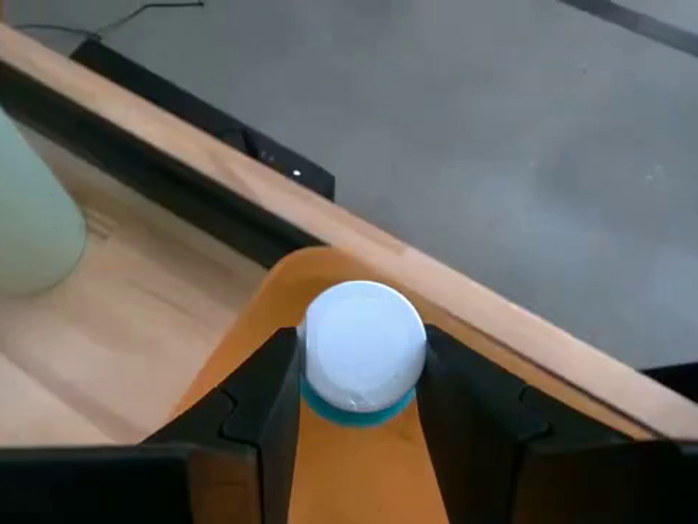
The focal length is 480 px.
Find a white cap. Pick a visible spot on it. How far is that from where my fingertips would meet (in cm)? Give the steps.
Where the fingertips would meet: at (364, 343), depth ≈ 10.9 cm
White cap: at (364, 342), depth ≈ 9.5 cm
Forward = object depth - fingertip depth = 9.5 - 10.9 = -1.4 cm
Right of the fingertips ≈ -0.1 cm
Down from the fingertips ≈ -0.2 cm
Distance = √(forward² + right² + down²) = √((-1.4)² + (-0.1)² + (-0.2)²) = 1.4 cm
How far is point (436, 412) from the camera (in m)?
0.086
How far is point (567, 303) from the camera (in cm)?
99.8
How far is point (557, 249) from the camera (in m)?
1.032
